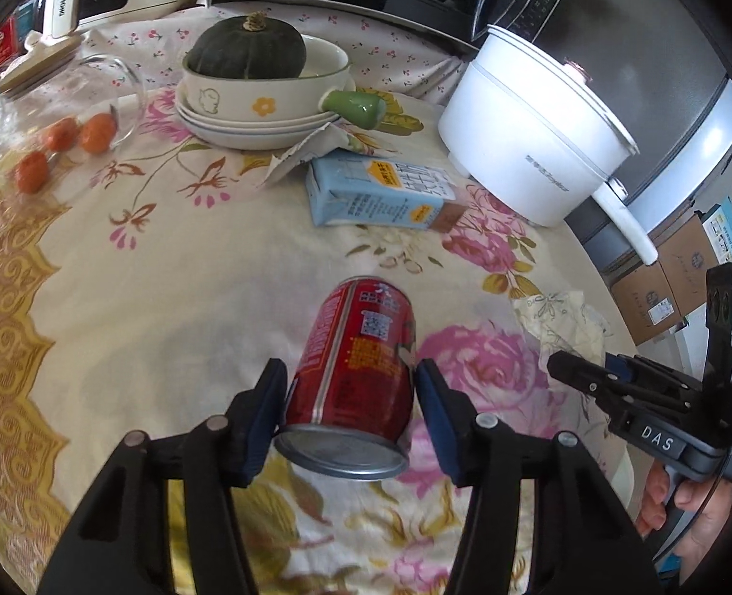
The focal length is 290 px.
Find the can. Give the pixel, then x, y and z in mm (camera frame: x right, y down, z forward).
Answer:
(358,369), at (-2, 24, 97)

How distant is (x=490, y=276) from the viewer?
240mm

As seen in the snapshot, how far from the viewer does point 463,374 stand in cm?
18.4

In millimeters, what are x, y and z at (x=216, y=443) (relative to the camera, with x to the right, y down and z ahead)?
(-39, 39, 64)

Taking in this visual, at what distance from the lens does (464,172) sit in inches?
11.85

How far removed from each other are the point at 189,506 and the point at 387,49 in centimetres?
46.4

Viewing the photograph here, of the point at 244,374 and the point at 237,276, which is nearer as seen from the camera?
the point at 244,374

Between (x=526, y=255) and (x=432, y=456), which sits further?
(x=526, y=255)

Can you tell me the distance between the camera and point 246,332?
15.2cm

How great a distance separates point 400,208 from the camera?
0.198m

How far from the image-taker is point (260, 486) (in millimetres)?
118

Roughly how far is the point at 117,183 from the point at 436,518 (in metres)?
0.328

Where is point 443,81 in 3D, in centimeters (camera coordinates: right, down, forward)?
(13.2, -34.9, 37.0)

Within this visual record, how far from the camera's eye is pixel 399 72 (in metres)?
0.342

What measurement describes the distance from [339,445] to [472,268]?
191 mm

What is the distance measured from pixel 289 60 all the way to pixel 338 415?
24.1cm

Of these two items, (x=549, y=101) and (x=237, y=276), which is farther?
(x=549, y=101)

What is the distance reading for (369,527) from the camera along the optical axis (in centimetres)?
12.4
